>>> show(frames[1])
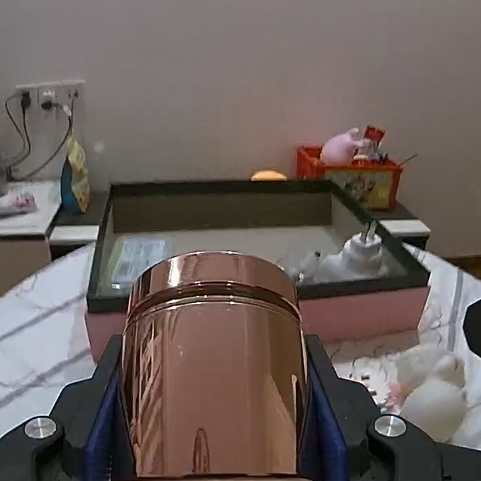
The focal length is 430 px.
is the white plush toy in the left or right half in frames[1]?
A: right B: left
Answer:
A
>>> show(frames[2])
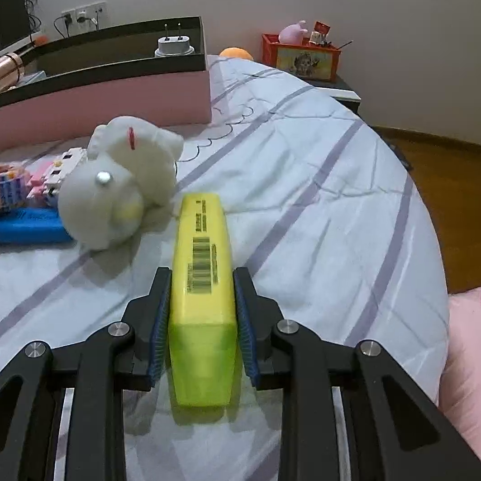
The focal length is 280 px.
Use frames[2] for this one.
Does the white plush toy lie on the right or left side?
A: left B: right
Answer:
A
